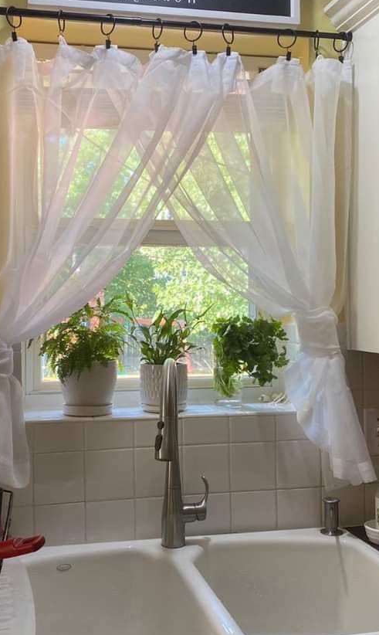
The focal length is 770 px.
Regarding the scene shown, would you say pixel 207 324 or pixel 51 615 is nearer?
pixel 51 615

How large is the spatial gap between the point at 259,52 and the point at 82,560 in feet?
4.57

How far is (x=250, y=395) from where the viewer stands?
214 cm

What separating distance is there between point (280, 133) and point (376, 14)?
1.18 feet

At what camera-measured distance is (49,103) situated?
69.5 inches

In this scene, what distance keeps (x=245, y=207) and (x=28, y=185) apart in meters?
0.51

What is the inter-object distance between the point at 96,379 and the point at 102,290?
0.23 meters

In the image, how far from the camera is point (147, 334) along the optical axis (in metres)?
1.99

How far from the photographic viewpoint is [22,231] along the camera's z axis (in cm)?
173

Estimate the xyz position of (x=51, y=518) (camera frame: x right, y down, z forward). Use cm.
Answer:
(-33, 48, 184)

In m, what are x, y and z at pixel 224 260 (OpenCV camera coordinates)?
(0.08, -0.14, 1.87)

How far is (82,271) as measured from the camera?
176 centimetres

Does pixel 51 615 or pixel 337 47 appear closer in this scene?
pixel 51 615

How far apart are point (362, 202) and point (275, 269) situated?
288 millimetres

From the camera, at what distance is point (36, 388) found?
6.65 ft

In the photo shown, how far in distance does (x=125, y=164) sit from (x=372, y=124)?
612 millimetres

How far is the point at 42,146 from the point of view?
1756 millimetres

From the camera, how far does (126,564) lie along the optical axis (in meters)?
1.80

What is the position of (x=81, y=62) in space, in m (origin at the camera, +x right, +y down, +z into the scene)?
(-0.25, -0.60, 1.79)

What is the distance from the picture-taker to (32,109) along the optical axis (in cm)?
176
